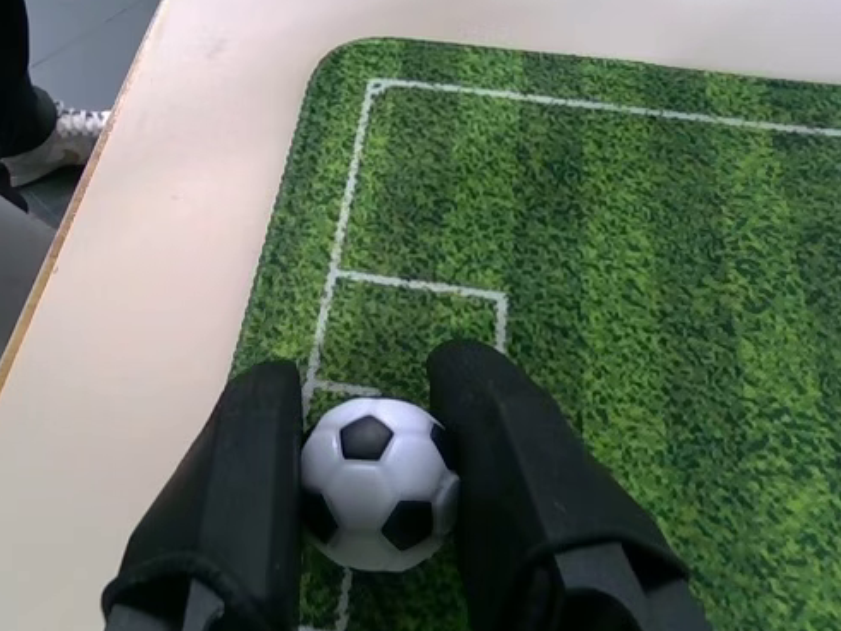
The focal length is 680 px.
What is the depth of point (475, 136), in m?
0.132
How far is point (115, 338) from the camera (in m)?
0.115
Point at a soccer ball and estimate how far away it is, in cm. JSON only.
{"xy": [381, 480], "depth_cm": 7.5}
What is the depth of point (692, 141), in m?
0.131
